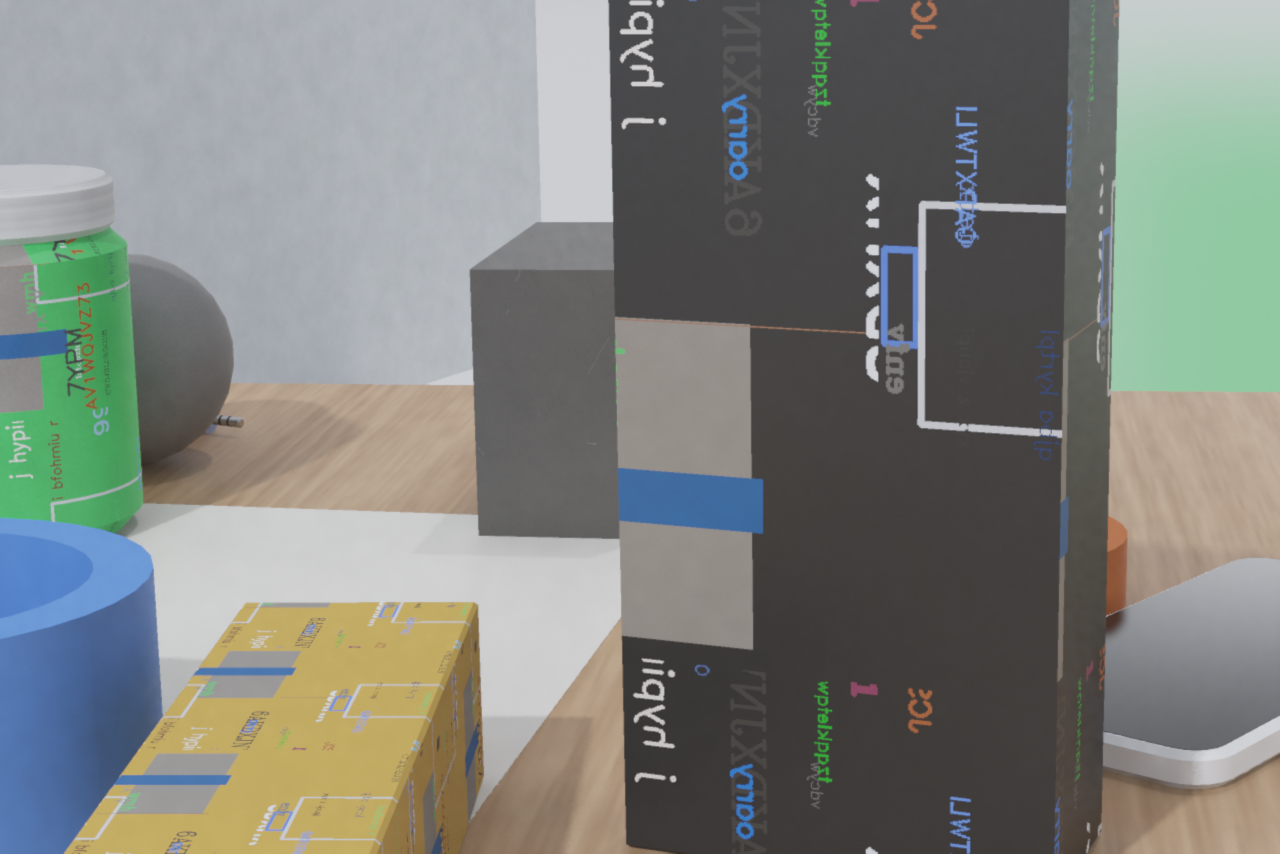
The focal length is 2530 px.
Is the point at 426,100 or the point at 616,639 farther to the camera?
the point at 426,100

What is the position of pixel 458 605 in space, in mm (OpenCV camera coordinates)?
(-36, 36, 509)

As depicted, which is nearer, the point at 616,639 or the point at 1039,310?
the point at 1039,310

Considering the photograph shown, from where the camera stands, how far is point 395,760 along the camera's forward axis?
42.1 cm

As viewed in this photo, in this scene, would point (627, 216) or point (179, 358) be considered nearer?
point (627, 216)

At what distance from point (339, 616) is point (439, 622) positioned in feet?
0.069

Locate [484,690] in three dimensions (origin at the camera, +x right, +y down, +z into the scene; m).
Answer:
(-0.035, 0.060, 0.576)

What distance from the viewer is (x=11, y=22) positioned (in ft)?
14.507

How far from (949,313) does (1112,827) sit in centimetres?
11.7

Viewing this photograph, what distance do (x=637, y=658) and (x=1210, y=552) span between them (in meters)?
0.257

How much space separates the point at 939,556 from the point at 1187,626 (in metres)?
0.162

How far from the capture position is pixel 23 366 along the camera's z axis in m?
0.682

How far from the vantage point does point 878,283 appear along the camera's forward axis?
0.439 m

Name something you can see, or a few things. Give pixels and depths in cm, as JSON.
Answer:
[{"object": "block", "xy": [546, 384], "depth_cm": 69.7}]

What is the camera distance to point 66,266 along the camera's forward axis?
68.4 centimetres

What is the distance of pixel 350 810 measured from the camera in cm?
39.9

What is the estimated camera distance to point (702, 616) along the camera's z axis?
46.6 centimetres

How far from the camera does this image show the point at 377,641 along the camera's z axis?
1.594 ft
